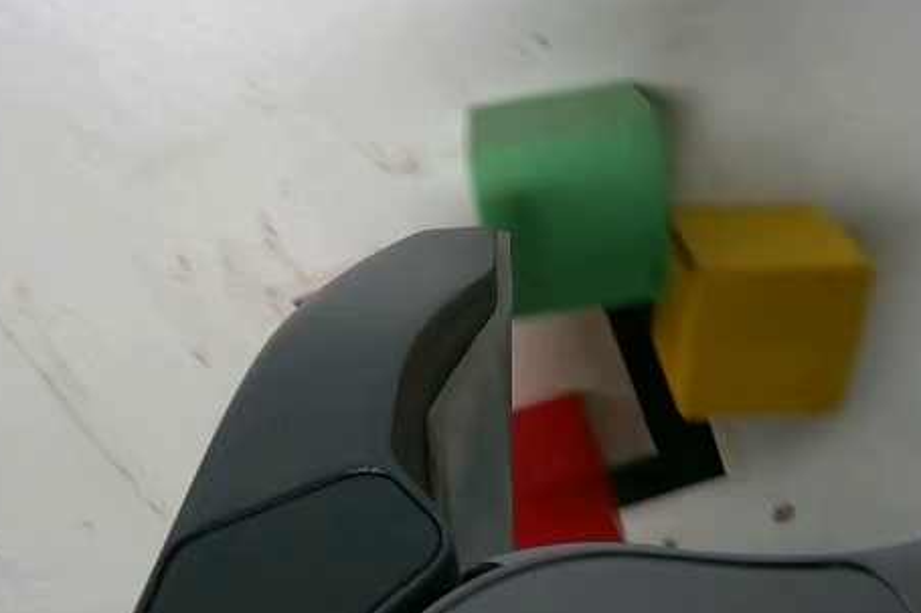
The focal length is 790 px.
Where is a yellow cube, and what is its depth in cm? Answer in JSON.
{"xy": [760, 320], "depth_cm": 17.2}
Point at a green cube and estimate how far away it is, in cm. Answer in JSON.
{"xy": [571, 164], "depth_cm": 15.8}
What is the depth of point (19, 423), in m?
0.24
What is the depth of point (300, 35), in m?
0.18
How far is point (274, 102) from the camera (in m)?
0.19
